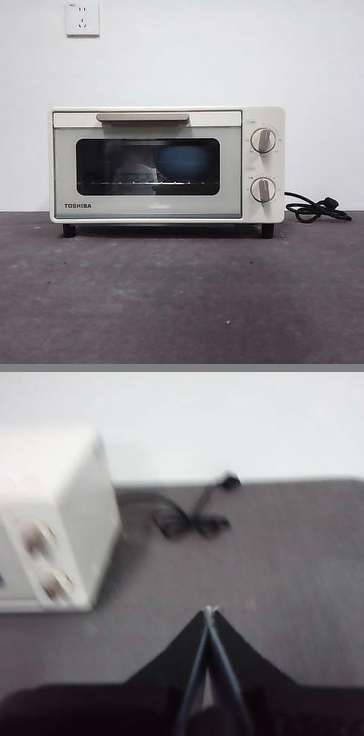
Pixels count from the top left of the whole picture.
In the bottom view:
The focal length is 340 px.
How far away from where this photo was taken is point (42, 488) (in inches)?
14.38

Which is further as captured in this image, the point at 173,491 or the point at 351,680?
the point at 173,491

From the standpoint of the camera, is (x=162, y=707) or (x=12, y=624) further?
(x=12, y=624)

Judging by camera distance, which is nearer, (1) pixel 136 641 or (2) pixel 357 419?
(1) pixel 136 641

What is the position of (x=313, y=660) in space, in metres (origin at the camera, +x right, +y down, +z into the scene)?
(0.165, 0.134, 0.419)

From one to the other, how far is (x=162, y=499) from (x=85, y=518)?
1.010ft

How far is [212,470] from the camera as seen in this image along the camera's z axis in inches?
30.12

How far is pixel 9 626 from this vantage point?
1.595 feet

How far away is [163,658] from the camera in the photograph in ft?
0.299

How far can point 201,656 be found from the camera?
0.103m

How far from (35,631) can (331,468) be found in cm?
66.6

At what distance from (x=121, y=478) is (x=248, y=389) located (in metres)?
0.329

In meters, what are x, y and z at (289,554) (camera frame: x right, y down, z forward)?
(0.185, 0.001, 0.576)

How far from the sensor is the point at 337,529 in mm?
621

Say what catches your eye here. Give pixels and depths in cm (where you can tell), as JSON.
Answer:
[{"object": "oven", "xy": [33, 520], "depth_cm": 37.3}, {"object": "cord", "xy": [193, 518]}]

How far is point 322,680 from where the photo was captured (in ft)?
1.306

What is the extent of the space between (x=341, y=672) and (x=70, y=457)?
0.420 metres

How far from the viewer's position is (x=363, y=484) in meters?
0.749
